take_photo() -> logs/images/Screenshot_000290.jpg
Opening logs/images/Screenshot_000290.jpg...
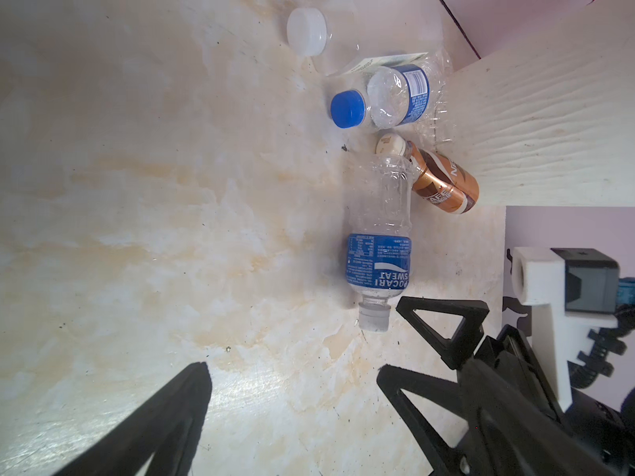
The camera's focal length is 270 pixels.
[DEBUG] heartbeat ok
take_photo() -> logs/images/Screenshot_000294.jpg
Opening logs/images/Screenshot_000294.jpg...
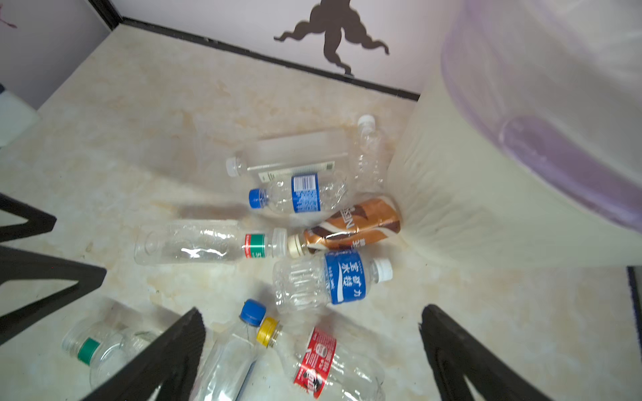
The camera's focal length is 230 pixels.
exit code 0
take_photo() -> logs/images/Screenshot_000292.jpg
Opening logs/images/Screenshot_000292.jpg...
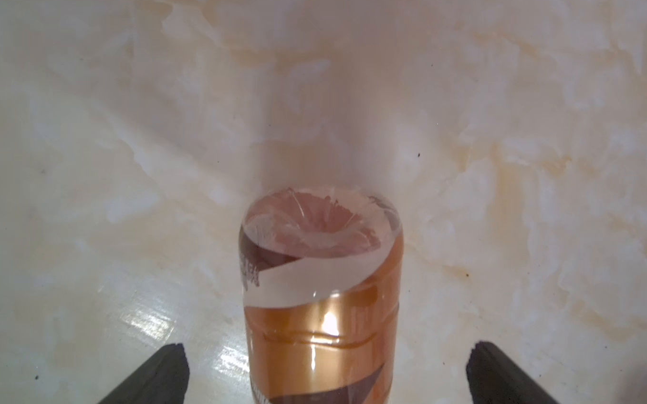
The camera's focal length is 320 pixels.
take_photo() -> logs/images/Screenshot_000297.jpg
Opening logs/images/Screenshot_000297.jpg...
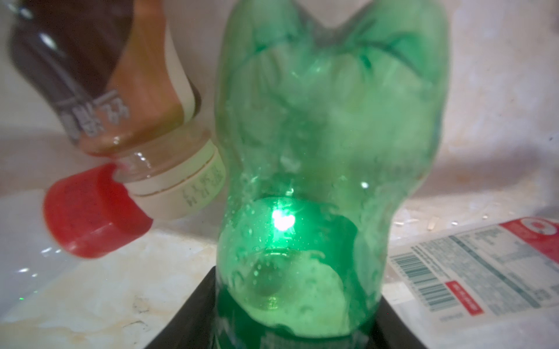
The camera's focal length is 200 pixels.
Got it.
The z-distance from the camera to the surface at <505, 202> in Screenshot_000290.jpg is 16 in.
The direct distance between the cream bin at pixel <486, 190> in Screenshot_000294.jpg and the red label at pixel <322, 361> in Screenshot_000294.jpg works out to 9 in.
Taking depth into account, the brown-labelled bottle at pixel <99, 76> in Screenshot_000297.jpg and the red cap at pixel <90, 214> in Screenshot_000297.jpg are 2 in apart.
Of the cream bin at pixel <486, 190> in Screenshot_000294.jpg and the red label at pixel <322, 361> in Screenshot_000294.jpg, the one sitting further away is the red label.
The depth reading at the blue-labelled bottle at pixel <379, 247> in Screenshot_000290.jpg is 10 in.
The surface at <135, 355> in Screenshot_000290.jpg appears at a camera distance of 7 in.
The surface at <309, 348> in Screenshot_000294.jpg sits 10 in from the camera.
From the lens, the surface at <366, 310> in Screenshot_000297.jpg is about 3 in away.
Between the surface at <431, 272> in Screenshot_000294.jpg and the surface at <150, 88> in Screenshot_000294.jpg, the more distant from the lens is the surface at <150, 88> in Screenshot_000294.jpg.
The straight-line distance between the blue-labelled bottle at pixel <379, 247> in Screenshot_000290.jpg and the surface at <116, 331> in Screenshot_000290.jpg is 8 in.
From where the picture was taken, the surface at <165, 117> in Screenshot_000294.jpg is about 18 in away.
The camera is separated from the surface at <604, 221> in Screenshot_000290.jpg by 21 in.
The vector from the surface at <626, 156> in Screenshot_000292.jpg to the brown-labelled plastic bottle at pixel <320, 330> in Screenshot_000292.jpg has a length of 8 in.
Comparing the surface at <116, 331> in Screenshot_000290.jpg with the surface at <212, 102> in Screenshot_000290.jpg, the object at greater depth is the surface at <212, 102> in Screenshot_000290.jpg.
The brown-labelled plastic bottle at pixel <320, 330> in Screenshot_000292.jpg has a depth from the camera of 4 in.
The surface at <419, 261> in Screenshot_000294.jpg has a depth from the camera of 14 in.
